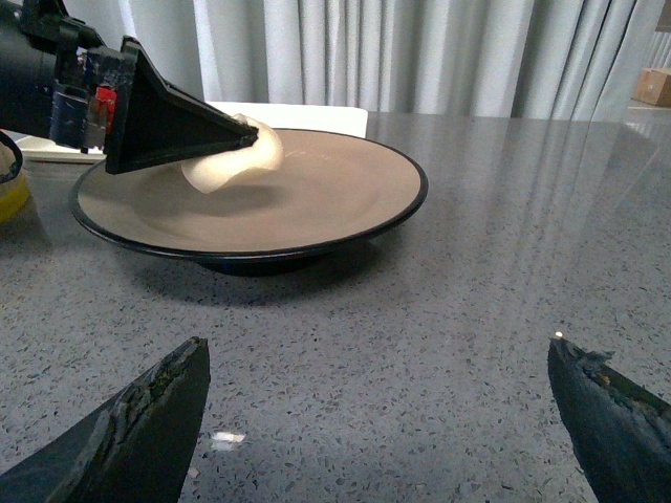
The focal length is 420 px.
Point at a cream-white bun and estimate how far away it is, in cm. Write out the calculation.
Location: (215, 172)
Endpoints: (200, 190), (270, 128)
Size in pixels = sqrt((270 - 200)^2 + (190 - 128)^2) = 94 px
True size: about 6.2 cm
Depth = focal length * true size / size in pixels = 420 * 6.2 / 94 = 27.7 cm
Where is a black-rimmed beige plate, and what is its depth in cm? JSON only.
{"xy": [341, 189], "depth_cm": 32.0}
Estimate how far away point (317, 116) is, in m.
0.626
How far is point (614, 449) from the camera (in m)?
0.078
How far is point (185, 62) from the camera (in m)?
0.701
